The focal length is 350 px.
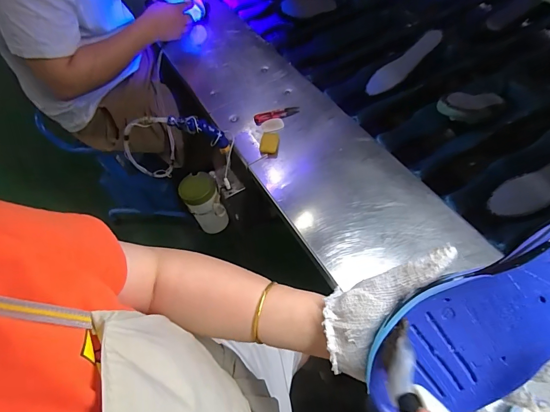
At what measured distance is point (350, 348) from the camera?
0.297 m

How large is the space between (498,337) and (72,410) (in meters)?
0.277

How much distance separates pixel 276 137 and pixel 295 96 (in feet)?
0.442

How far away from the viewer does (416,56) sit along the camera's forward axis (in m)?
0.808

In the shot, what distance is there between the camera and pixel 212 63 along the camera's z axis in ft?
3.089

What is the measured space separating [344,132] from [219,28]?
0.565 meters

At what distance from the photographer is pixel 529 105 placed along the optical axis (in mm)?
752

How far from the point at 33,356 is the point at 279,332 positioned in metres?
0.203

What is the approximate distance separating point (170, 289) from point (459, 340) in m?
0.253

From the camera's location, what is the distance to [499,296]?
25.2 centimetres

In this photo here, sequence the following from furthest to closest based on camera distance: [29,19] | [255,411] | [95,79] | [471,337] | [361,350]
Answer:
[95,79] → [29,19] → [255,411] → [361,350] → [471,337]

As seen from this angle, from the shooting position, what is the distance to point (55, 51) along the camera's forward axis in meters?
0.750

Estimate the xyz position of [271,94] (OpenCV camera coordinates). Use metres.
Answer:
(-0.007, -0.258, 0.809)

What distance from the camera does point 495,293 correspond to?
25.3 cm

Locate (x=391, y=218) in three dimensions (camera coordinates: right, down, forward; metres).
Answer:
(0.196, 0.022, 0.586)

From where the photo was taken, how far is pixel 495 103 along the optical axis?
71.2 centimetres

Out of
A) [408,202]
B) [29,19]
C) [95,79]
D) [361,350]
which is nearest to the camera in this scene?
[361,350]

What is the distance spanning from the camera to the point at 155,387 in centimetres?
20.1

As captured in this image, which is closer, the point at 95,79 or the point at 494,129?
the point at 494,129

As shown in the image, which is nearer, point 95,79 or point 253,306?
point 253,306

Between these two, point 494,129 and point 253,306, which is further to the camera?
point 494,129

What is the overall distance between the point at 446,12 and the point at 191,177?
2.954ft

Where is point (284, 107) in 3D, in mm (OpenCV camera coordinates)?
(20, -218, 775)
